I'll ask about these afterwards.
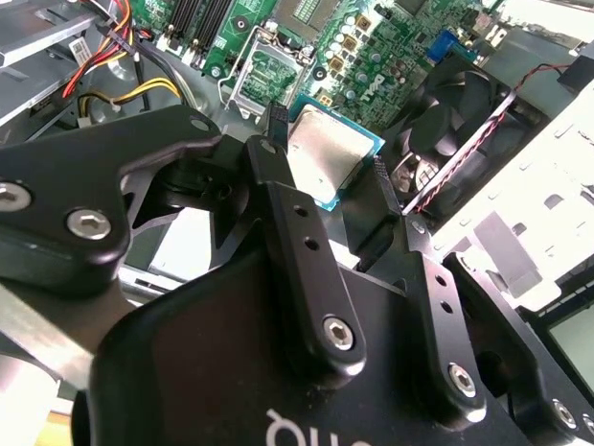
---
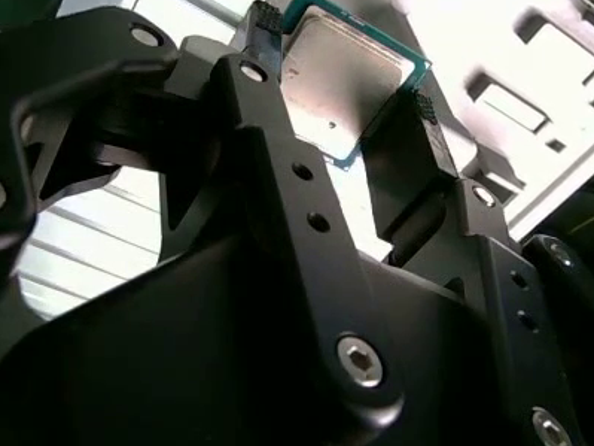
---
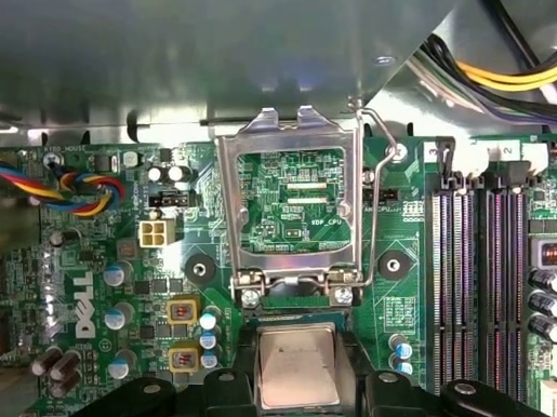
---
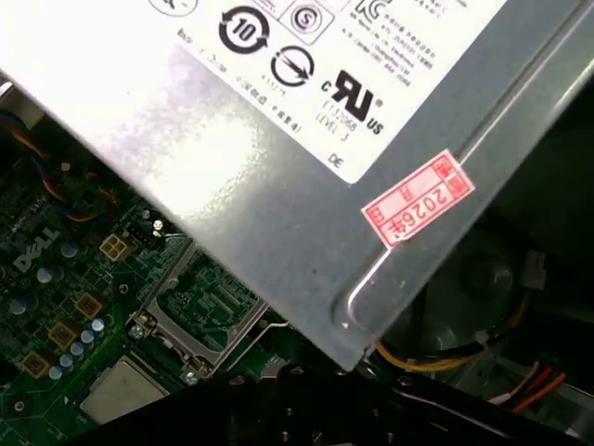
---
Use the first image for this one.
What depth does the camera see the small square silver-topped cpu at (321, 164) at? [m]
0.158 metres.

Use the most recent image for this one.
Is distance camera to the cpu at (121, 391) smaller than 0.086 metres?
No.

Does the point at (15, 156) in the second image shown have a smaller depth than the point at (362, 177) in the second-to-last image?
Yes.

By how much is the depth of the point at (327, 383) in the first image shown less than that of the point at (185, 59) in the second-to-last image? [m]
0.027 metres.

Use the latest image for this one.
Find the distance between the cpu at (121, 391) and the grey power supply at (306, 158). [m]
0.176 metres.

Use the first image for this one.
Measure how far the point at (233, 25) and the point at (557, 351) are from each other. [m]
1.726 metres.

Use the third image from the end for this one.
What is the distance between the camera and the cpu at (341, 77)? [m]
0.148 metres.

